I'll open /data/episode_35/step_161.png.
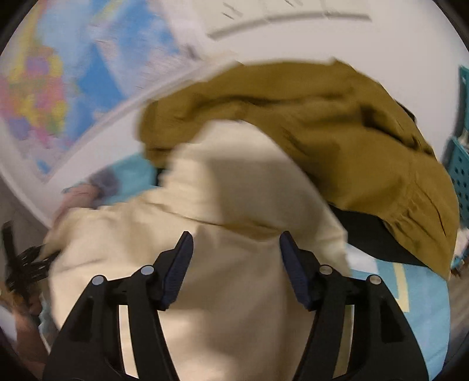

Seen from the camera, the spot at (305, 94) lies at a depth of 17.0 cm.
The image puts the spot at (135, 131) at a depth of 30.8 cm.
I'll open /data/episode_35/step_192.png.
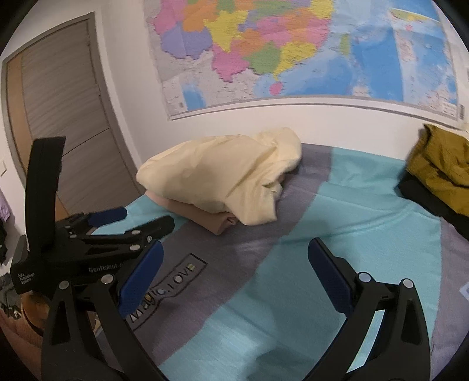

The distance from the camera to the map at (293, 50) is 24.8 cm.
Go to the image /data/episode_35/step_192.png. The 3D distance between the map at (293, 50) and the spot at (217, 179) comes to 28.6 cm.
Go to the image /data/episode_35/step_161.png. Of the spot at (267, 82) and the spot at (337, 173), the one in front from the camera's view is the spot at (337, 173).
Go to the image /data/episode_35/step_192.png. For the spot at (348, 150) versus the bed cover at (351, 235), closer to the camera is the bed cover at (351, 235).
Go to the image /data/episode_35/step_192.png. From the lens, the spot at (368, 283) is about 5.7 cm away.
